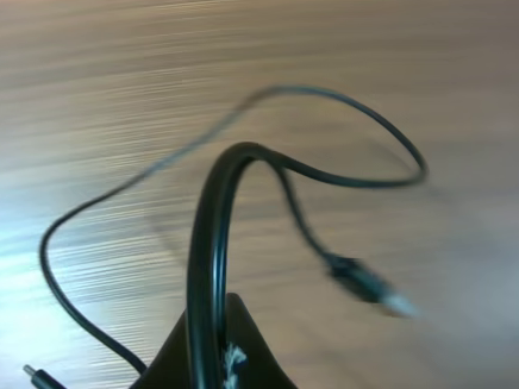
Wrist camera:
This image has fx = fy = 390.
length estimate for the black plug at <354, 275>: 6.8 centimeters
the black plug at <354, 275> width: 2.1 centimeters
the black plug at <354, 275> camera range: 27.6 centimeters
